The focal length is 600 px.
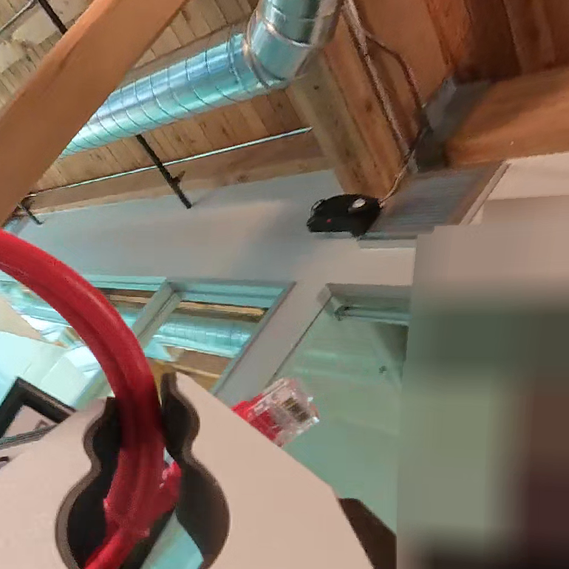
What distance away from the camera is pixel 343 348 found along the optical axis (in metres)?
2.606

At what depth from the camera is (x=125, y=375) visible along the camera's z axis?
0.423 feet

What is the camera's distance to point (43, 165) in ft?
5.873

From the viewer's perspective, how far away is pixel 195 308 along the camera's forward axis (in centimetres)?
365.4

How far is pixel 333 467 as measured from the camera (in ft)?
7.160

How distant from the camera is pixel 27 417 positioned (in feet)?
2.065

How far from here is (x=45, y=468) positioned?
9.2 centimetres
